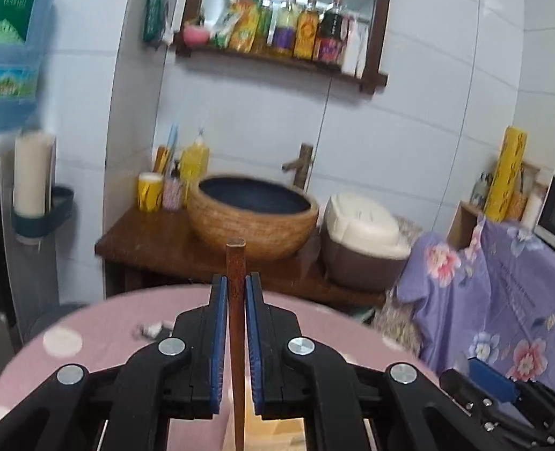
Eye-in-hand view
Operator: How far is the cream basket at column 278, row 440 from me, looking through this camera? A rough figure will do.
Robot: 26 cm
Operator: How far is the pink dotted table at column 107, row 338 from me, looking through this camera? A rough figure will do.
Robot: 49 cm
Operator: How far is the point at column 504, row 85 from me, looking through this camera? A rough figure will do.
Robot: 109 cm
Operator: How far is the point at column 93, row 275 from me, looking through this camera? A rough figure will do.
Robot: 86 cm
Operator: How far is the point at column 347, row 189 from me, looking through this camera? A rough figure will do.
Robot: 123 cm
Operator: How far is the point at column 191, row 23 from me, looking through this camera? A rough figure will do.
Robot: 89 cm
